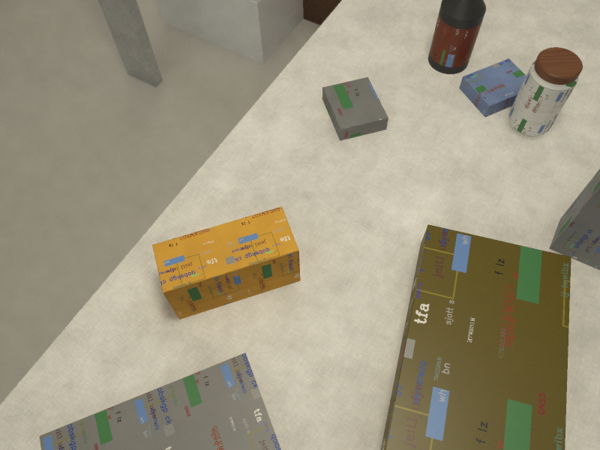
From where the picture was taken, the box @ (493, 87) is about 82 cm away.
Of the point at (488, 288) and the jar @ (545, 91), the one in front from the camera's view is the point at (488, 288).
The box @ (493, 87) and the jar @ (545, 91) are 11 cm apart.
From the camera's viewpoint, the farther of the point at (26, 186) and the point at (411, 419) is the point at (26, 186).
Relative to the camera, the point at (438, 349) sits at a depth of 58 cm.
